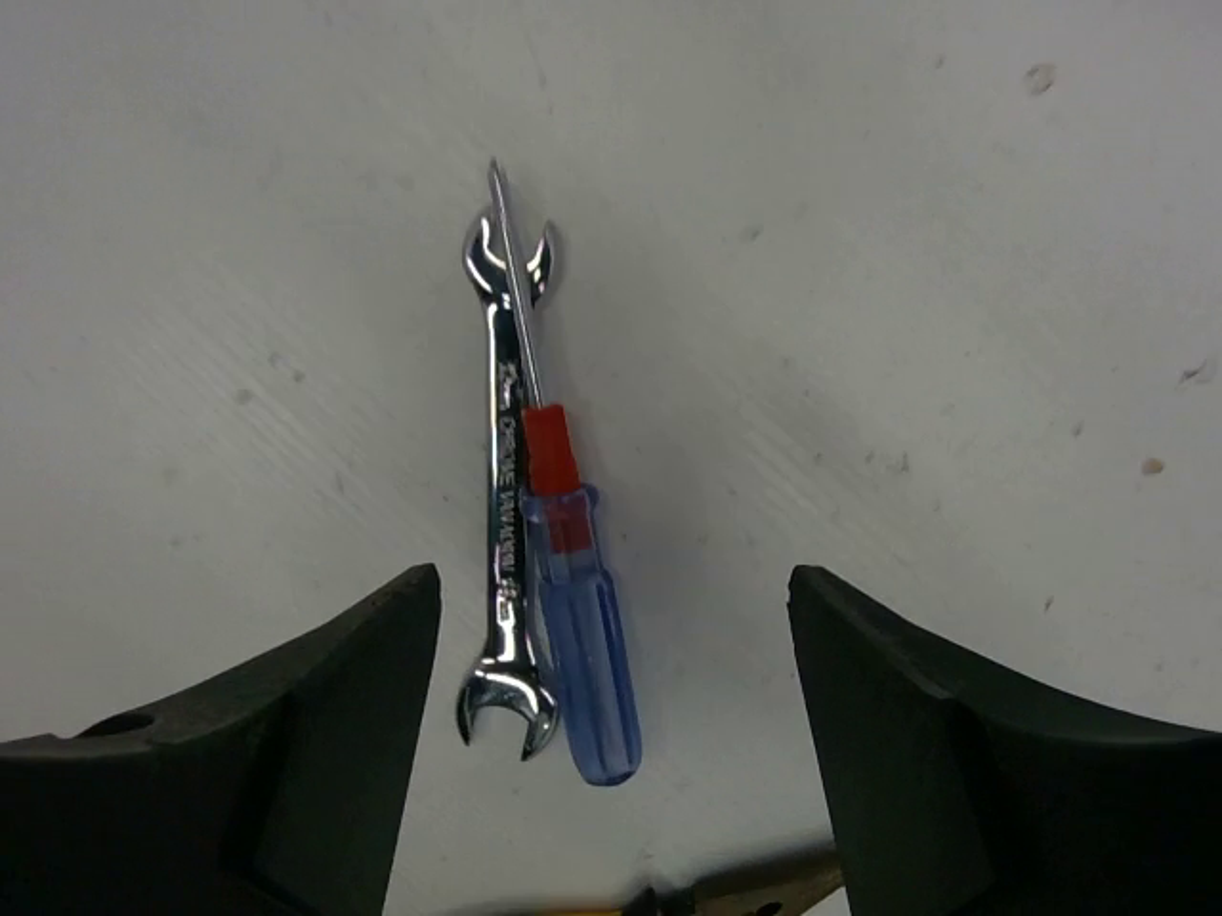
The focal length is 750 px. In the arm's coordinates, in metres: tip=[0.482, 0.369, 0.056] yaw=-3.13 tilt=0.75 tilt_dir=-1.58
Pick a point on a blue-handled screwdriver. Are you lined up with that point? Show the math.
Blue-handled screwdriver: pixel (575, 581)
Where the gripper would land if lowered straight down: (608, 528)
Gap right in the picture ≈ -0.009 m
Gap up in the picture ≈ -0.012 m
Picture right, in the arm's axes = (cos(yaw), sin(yaw)) = (cos(-3.13), sin(-3.13)) = (-1.000, -0.012)
Picture up, in the arm's axes = (-sin(yaw), cos(yaw)) = (0.012, -1.000)
Move = gap right * picture right + gap up * picture up = -0.009 * (-1.000, -0.012) + (-0.012) * (0.012, -1.000) = (0.009, 0.012) m
Target = tip + move = (0.482, 0.369) + (0.009, 0.012) = (0.491, 0.381) m
Length of the move = sqrt(0.009^2 + 0.012^2) = 0.015 m
Lined up (within 0.02 m)? 0.015 < 0.02, so yes
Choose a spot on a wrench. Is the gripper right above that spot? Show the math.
Wrench: pixel (506, 678)
Where the gripper would land if lowered straight down: (608, 528)
Gap right in the picture ≈ -0.029 m
Gap up in the picture ≈ -0.043 m
Picture right, in the arm's axes = (cos(yaw), sin(yaw)) = (cos(-3.13), sin(-3.13)) = (-1.000, -0.012)
Picture up, in the arm's axes = (-sin(yaw), cos(yaw)) = (0.012, -1.000)
Move = gap right * picture right + gap up * picture up = -0.029 * (-1.000, -0.012) + (-0.043) * (0.012, -1.000) = (0.028, 0.043) m
Target = tip + move = (0.482, 0.369) + (0.028, 0.043) = (0.510, 0.412) m
Length of the move = sqrt(0.028^2 + 0.043^2) = 0.051 m
Lined up (within 0.02 m)? 0.051 >= 0.02, so no
